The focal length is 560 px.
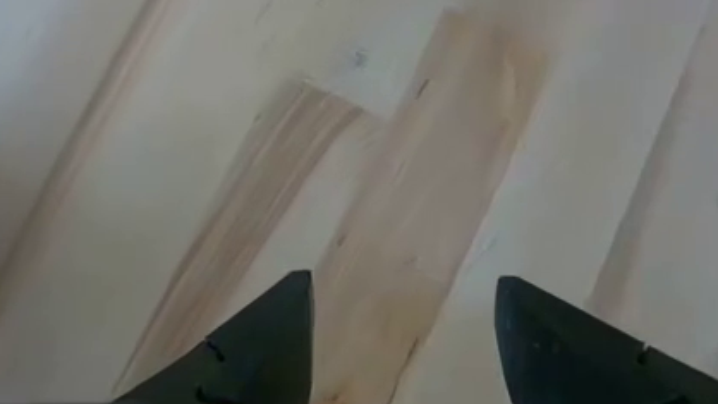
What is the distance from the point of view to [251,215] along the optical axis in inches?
7.59

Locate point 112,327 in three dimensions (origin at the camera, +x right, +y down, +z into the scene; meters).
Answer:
(-0.084, 0.043, 0.188)

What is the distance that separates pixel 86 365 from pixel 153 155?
7.5cm

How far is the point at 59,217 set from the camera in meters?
0.193

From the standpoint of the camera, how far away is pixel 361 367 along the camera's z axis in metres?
0.186

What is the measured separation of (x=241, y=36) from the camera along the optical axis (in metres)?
0.201

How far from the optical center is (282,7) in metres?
0.203

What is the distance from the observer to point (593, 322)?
0.084m

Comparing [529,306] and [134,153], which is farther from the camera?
[134,153]

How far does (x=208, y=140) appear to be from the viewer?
0.645ft

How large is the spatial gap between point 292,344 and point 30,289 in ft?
0.488

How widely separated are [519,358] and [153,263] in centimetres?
13.8

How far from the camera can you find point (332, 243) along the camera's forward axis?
0.627 feet

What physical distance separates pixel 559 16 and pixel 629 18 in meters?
0.026

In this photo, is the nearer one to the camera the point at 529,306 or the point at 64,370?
the point at 529,306

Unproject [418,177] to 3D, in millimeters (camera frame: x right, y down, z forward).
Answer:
(21, -8, 194)

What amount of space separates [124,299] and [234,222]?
46 mm

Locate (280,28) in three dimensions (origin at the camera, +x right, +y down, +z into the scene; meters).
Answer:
(-0.028, -0.063, 0.202)

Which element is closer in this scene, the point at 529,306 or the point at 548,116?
the point at 529,306

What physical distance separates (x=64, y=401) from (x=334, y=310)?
9.5 centimetres

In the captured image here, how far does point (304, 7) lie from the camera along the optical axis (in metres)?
0.203
